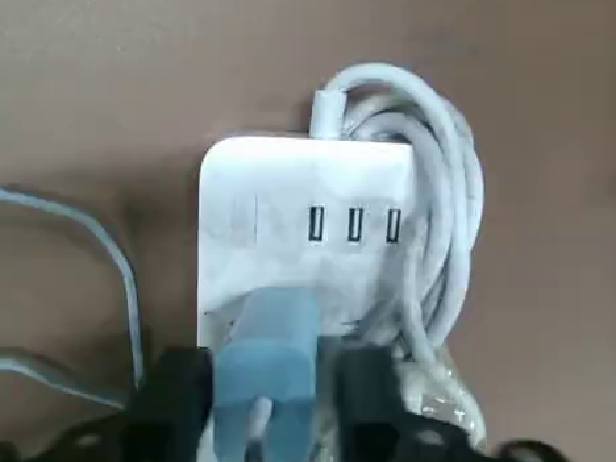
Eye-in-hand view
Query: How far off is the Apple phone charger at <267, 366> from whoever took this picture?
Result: ~0.130 m
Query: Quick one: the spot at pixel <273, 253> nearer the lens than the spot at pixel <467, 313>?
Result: yep
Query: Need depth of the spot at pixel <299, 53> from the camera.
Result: ~0.191 m
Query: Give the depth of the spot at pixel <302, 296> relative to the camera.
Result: ~0.175 m
